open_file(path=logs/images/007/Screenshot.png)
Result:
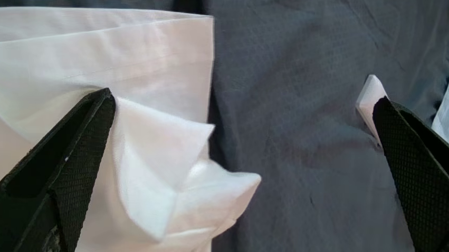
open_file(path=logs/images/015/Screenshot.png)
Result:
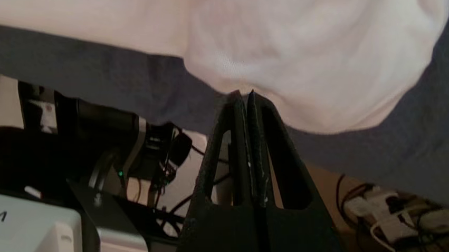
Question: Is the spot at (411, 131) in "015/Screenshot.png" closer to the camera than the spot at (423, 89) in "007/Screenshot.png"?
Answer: yep

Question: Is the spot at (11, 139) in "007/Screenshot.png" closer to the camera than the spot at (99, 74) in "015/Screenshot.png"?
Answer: yep

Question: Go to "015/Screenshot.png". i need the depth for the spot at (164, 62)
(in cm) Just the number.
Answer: 23.4

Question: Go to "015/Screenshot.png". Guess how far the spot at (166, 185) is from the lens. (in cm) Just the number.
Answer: 73.4

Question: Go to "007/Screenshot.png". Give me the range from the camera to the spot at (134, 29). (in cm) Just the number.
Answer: 17.3

